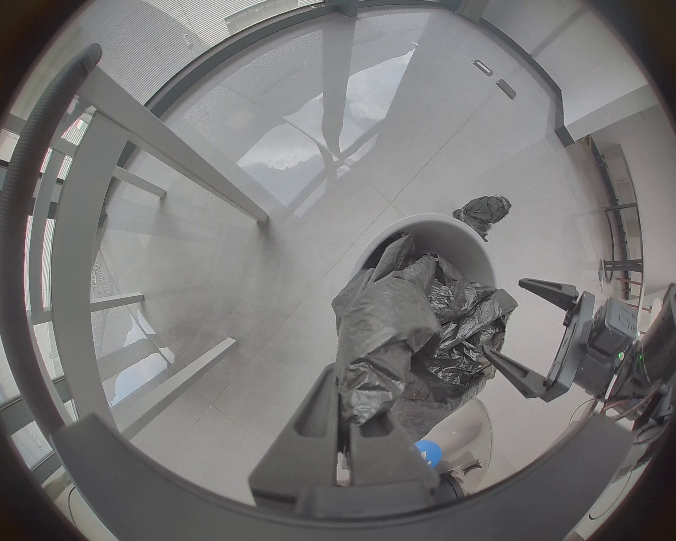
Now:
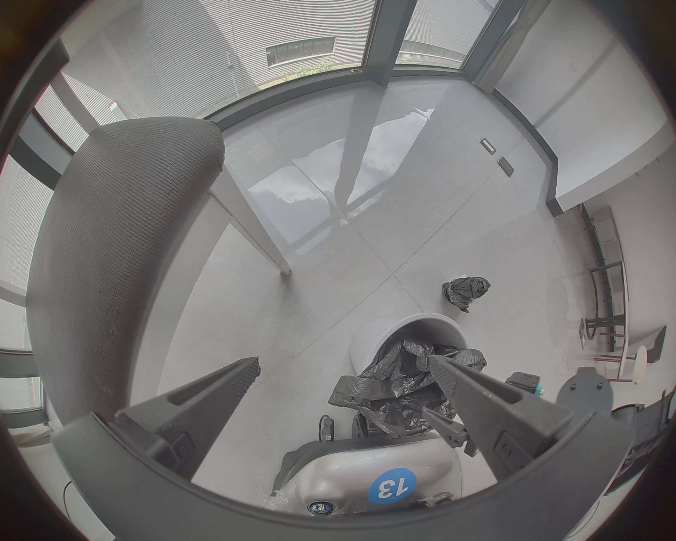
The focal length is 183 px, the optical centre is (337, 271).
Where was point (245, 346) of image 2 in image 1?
[235, 313]
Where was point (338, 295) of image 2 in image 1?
[327, 236]
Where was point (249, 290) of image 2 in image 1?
[226, 249]
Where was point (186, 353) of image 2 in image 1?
[179, 332]
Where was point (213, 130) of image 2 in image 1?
moved
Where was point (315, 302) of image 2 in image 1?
[302, 248]
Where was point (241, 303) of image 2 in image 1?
[220, 266]
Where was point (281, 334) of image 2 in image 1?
[269, 292]
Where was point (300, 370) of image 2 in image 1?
[297, 330]
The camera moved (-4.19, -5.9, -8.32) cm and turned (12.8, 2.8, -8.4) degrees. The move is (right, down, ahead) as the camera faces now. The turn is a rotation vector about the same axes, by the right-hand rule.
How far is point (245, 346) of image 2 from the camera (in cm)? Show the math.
Match in image 1: (235, 313)
Lens distortion: too large to triangulate
Depth by eye ≈ 46.2 cm
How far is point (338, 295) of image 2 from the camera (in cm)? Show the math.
Match in image 1: (327, 236)
Lens distortion: small
With the camera's turn undone = (327, 236) rotated by (-12.8, -2.8, 8.4) degrees = (320, 275)
Parallax in y = 275 − 295 = -20 px
Pixels from centre = 275 − 271 = 4 px
Depth = (focal length × move down − pixels from centre × move ahead) ÷ parallax = (183 × (-5.9) − 4 × (-8.32)) ÷ (-20) = (-1079.7 − (-33.28)) ÷ (-20) = -1046.42 ÷ (-20) = 52.3 cm
